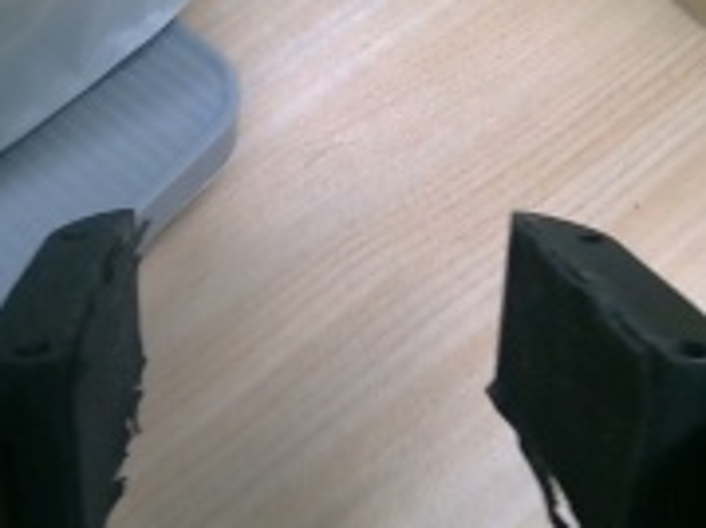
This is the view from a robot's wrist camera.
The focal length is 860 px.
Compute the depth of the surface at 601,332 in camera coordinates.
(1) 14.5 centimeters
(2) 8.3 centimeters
(2)
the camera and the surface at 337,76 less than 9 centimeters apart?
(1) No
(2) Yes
(1)
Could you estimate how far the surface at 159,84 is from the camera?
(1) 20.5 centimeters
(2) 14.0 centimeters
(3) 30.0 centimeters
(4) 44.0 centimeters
(2)
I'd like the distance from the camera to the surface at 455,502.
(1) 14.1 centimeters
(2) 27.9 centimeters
(1)
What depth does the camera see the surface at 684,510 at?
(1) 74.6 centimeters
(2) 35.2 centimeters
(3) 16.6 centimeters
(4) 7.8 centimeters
(4)
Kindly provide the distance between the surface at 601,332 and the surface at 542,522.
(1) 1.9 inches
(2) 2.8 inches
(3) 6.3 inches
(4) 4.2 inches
(2)
